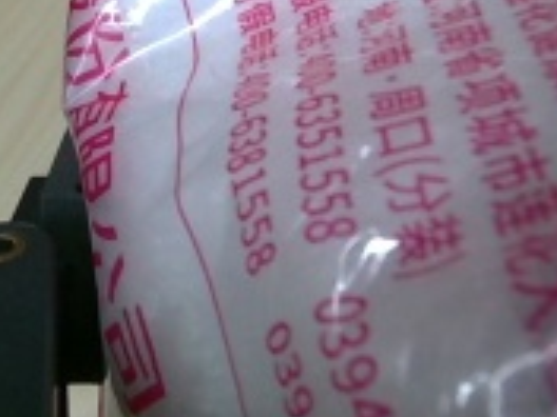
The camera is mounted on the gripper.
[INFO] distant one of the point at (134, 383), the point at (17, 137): point at (17, 137)
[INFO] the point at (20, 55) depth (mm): 284
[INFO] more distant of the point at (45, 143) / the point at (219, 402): point at (45, 143)
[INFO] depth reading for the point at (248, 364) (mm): 66
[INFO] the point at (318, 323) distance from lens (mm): 63
